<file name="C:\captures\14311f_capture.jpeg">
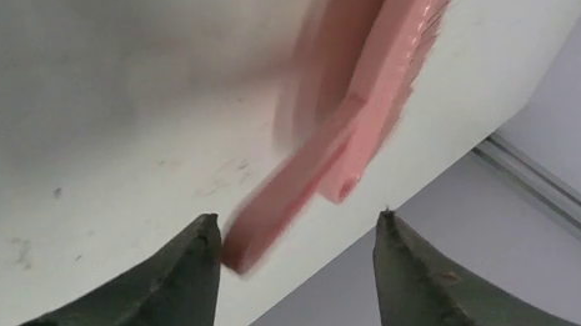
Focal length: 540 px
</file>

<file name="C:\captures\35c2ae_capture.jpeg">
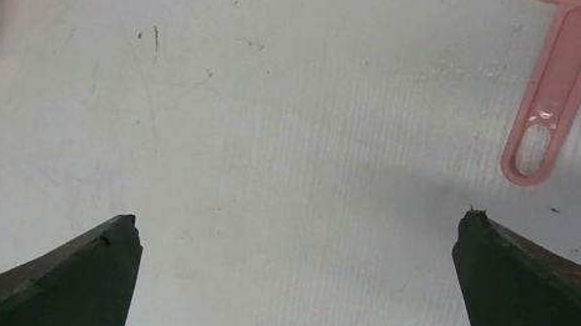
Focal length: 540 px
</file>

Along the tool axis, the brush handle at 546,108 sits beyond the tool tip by three inches.
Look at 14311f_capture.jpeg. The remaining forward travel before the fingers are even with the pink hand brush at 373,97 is three inches.
